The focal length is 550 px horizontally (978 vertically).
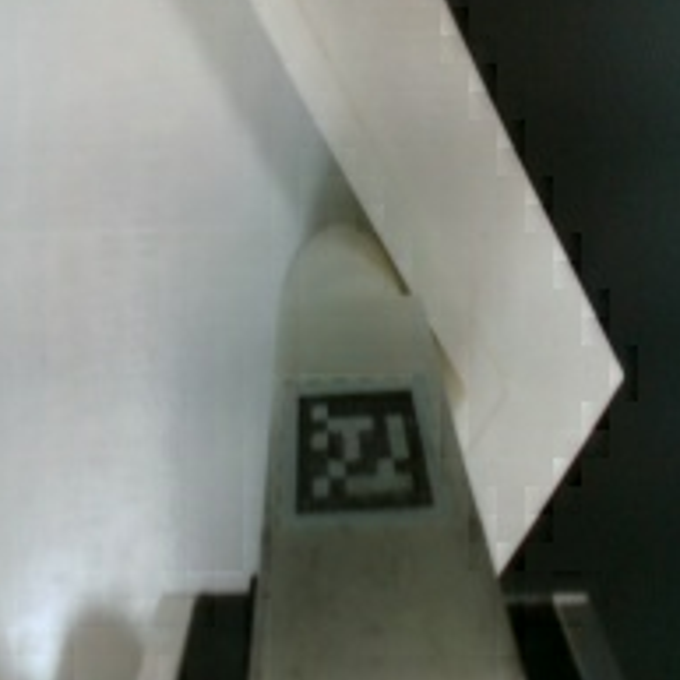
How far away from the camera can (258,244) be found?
14.3cm

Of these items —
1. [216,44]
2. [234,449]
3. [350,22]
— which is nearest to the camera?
[350,22]

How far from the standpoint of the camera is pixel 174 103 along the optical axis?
134mm

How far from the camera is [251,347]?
0.149 meters

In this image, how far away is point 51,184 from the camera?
0.135 meters

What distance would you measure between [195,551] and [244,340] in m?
0.040

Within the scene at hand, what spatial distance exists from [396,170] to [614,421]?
0.300 feet

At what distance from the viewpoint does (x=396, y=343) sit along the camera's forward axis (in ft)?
0.296

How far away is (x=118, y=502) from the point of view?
0.155m

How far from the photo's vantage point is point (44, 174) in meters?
0.134

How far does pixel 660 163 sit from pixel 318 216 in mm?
92

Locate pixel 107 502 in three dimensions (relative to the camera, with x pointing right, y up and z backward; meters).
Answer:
(-0.065, -0.025, -0.154)

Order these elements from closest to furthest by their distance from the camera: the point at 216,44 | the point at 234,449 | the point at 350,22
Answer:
the point at 350,22, the point at 216,44, the point at 234,449

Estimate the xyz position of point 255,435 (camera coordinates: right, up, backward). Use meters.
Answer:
(-0.023, -0.015, -0.154)

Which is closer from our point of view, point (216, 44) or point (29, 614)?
point (216, 44)

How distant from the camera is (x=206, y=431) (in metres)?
0.152

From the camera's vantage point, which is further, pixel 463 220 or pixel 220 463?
pixel 220 463

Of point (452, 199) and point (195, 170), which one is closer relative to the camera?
point (452, 199)

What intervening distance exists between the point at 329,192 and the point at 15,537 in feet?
0.336

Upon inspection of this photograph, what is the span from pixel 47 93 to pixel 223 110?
0.041 m

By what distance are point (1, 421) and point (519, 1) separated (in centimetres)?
14.6

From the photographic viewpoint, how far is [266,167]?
13.9 centimetres

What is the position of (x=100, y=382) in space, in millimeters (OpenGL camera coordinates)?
(-63, -6, -147)
